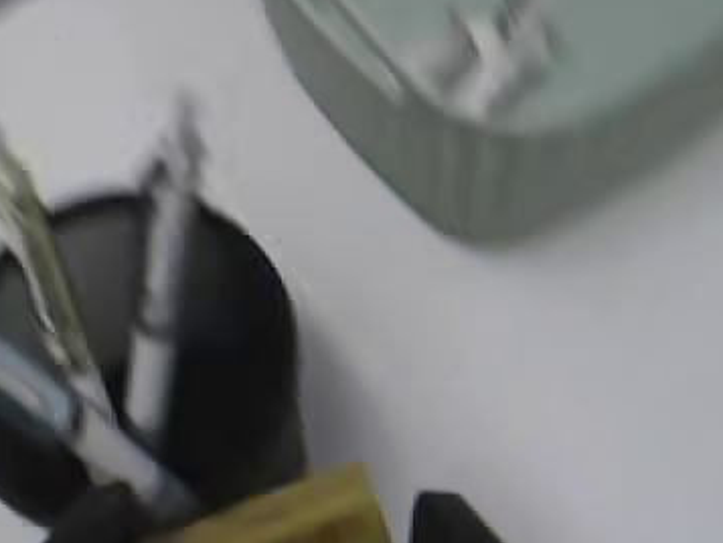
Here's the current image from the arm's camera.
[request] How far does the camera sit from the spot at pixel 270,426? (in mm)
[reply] Roughly 234 mm.
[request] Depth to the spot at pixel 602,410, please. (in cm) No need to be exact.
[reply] Roughly 33 cm.
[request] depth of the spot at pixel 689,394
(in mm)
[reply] Roughly 337 mm.
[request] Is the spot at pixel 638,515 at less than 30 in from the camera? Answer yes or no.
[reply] Yes.
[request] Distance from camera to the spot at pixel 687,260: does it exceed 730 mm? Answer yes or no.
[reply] No.
